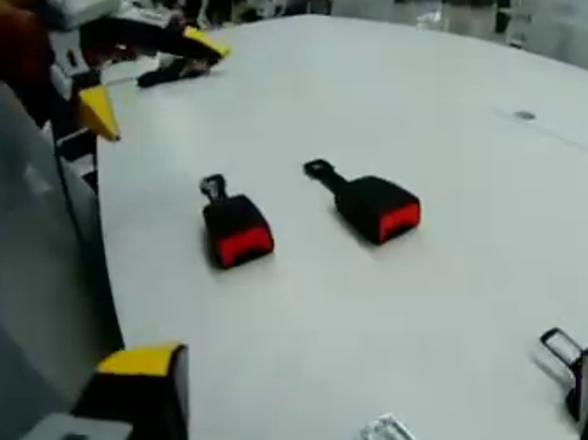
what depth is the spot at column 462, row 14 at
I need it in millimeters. 4703 millimeters
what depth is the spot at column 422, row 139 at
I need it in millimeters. 449 millimeters
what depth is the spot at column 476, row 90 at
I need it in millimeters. 602 millimeters
